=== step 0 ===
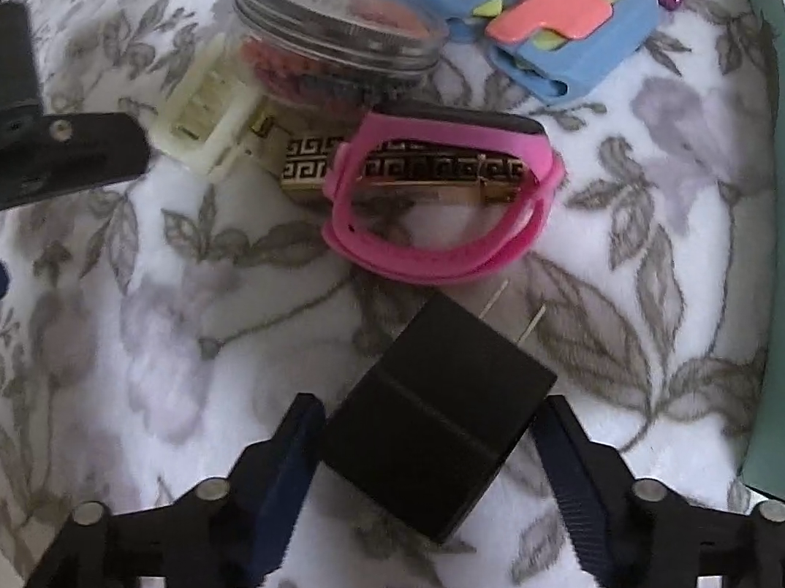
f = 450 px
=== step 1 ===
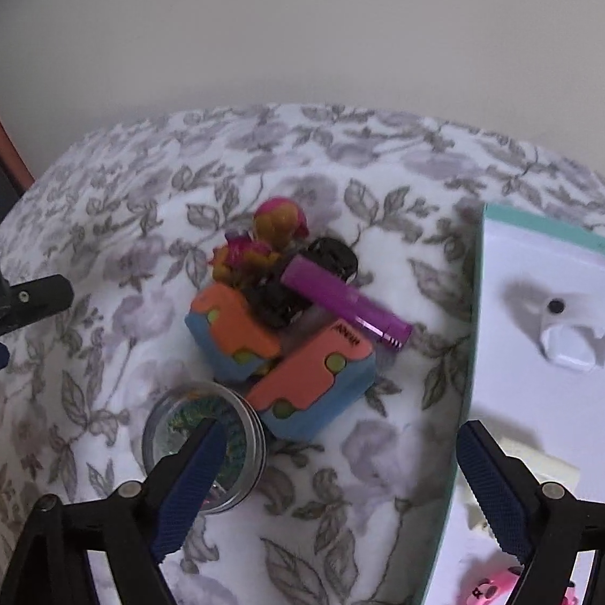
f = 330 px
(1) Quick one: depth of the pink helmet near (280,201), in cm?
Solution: 21.4 cm.
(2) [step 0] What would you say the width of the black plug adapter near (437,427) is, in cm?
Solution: 3.9 cm.
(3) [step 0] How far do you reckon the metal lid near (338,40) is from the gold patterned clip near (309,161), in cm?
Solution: 4.5 cm.
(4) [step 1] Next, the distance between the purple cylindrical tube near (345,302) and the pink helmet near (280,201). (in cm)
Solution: 9.1 cm.
